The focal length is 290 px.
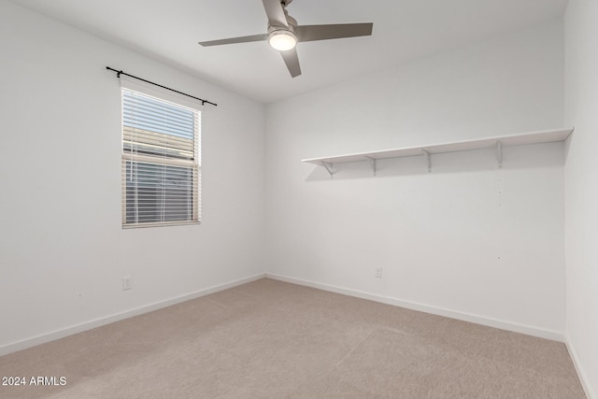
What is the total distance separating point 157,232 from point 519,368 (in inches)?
134

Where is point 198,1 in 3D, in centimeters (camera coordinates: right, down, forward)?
(-76, -151, 222)

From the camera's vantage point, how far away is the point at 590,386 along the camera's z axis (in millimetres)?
1692

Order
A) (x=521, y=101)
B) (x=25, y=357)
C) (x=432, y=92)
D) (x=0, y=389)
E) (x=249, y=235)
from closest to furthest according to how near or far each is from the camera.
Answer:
1. (x=0, y=389)
2. (x=25, y=357)
3. (x=521, y=101)
4. (x=432, y=92)
5. (x=249, y=235)

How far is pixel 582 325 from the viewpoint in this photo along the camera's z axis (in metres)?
1.89

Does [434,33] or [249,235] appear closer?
[434,33]

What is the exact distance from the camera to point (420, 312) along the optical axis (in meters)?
3.05

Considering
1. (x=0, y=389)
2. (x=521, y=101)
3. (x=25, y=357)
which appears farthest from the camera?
(x=521, y=101)

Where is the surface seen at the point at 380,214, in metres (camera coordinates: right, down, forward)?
(0.95, 0.17, 3.41)

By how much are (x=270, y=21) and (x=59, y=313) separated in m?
2.87

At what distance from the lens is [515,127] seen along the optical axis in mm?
2611

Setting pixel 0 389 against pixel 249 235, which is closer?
pixel 0 389

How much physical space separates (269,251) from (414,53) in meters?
3.20

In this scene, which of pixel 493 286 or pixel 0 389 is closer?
pixel 0 389

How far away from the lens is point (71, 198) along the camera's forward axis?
2.56 meters

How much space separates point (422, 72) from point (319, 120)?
1367 mm

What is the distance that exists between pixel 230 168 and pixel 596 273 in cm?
362

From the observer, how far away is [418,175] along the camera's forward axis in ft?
10.3

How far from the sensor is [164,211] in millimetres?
3322

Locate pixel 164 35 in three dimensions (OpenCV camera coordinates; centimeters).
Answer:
(-122, -150, 267)

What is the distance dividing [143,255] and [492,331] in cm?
345

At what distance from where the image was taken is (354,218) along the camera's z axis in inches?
142

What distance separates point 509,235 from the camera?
2631 mm
